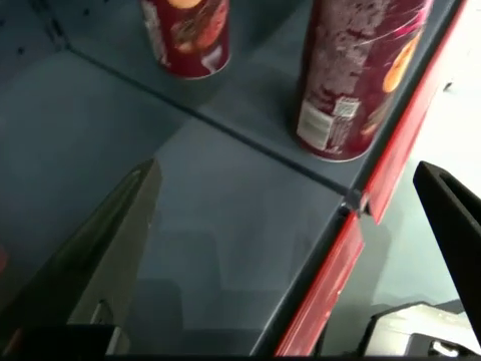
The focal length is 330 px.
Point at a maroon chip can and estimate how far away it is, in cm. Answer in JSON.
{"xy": [186, 23], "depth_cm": 24.6}
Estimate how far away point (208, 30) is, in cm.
25.7
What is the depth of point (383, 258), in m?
1.159
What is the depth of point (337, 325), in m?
1.038
